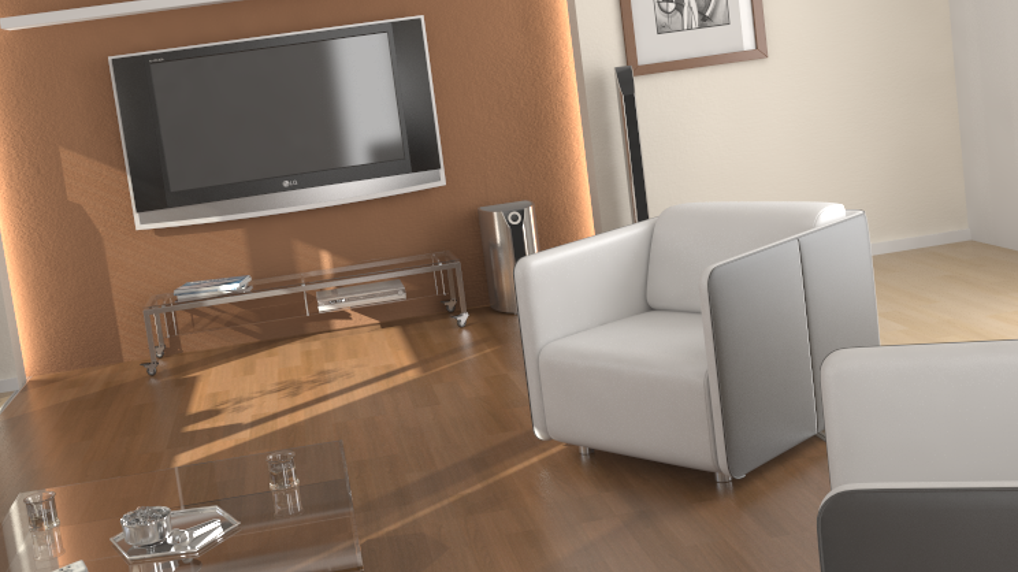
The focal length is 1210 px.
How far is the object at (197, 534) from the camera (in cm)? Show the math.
Opposite edges: (172, 544), (223, 529)
True size ≈ 12.5 cm
Size in the image = √((223 - 172)² + (544 - 529)²) = 53 px
Distance = focal length · true size / size in the image = 1210 · 12.5 / 53 = 285.4 cm
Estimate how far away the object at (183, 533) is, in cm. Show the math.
Opposite edges: (113, 545), (239, 522)
True size ≈ 30.3 cm
Size in the image = √((239 - 113)² + (545 - 522)²) = 128 px
Distance = focal length · true size / size in the image = 1210 · 30.3 / 128 = 286.4 cm
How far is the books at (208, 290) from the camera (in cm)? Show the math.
Opposite edges: (173, 293), (250, 283)
True size ≈ 38.3 cm
Size in the image = √((250 - 173)² + (293 - 283)²) = 78 px
Distance = focal length · true size / size in the image = 1210 · 38.3 / 78 = 594.1 cm
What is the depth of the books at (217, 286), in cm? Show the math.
Opposite edges: (173, 292), (250, 283)
True size ≈ 38.6 cm
Size in the image = √((250 - 173)² + (292 - 283)²) = 78 px
Distance = focal length · true size / size in the image = 1210 · 38.6 / 78 = 598.8 cm
